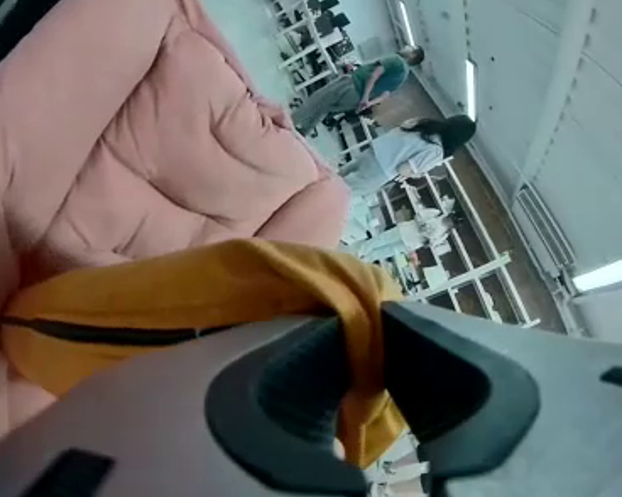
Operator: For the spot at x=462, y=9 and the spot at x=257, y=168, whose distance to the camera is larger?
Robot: The spot at x=462, y=9
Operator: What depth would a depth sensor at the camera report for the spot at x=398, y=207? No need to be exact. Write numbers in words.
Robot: Four hundred thirty-six centimetres
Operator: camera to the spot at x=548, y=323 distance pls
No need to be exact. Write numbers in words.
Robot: Three hundred eleven centimetres
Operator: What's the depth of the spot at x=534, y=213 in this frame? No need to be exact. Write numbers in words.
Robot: Two hundred ninety-nine centimetres
